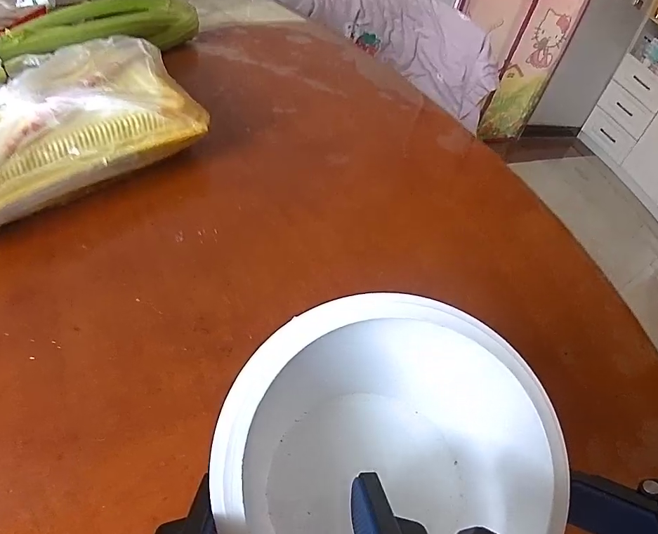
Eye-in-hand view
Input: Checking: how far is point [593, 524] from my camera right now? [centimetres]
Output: 10.1
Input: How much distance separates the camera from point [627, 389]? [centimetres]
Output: 24.9
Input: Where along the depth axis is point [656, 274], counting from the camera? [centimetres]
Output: 184.7
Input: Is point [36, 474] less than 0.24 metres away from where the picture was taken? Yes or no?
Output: Yes.
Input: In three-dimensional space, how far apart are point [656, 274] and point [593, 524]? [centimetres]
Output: 242.3
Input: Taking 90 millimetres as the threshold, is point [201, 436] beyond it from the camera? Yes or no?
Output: Yes.
